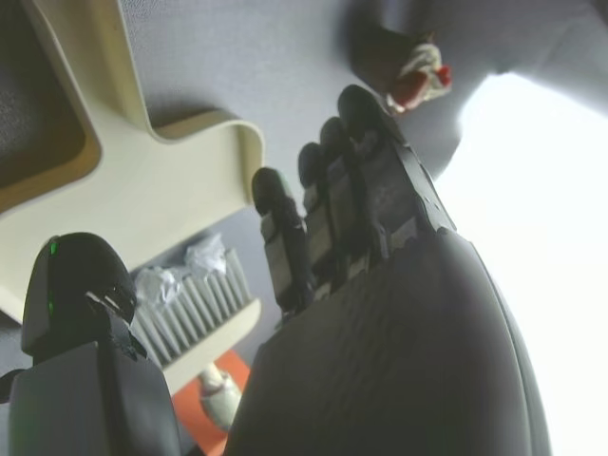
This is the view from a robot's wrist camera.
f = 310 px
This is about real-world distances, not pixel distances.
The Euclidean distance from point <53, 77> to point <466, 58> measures 12.6 in.
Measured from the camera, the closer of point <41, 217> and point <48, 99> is point <48, 99>.
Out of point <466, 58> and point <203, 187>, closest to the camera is point <203, 187>.
